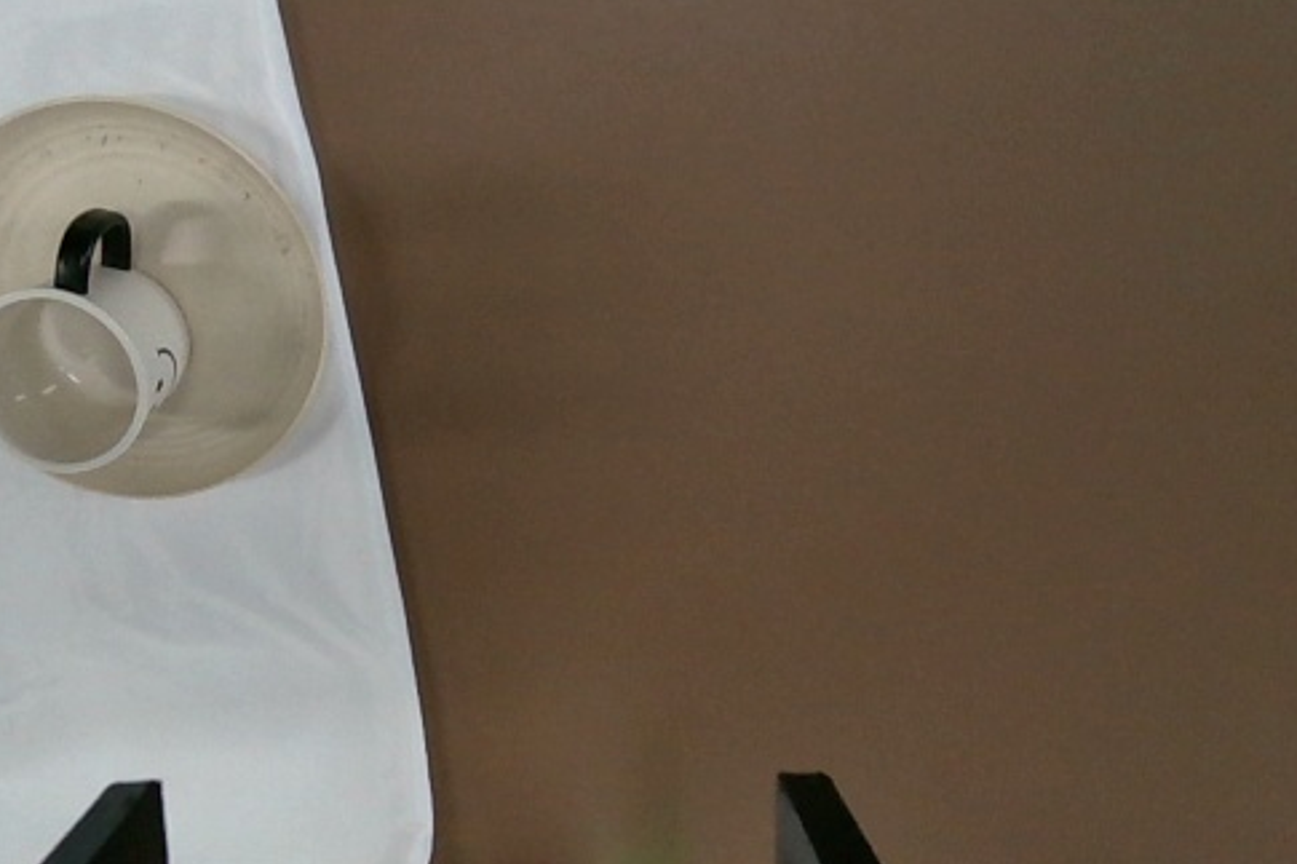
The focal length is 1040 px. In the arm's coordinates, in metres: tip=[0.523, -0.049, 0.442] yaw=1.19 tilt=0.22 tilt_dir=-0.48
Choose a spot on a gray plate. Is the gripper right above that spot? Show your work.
Gray plate: at (247, 282)
Spot straight below the gripper: (528, 271)
Offset right in the picture ≈ -0.151 m
Offset up in the picture ≈ -0.001 m
Picture right, in the arm's axes = (cos(yaw), sin(yaw)) = (cos(1.19), sin(1.19)) = (0.372, 0.928)
Picture up, in the arm's axes = (-sin(yaw), cos(yaw)) = (-0.928, 0.372)
Move = offset right × picture right + offset up × picture up = -0.151 × (0.372, 0.928) + (-0.001) × (-0.928, 0.372) = (-0.055, -0.141) m
New position = tip + move = (0.523, -0.049) + (-0.055, -0.141) = (0.468, -0.190) m
Length of the move = √((-0.055)² + (-0.141)²) = 0.151 m
Lined up (within 0.02 m)? 0.151 ≥ 0.02, so no
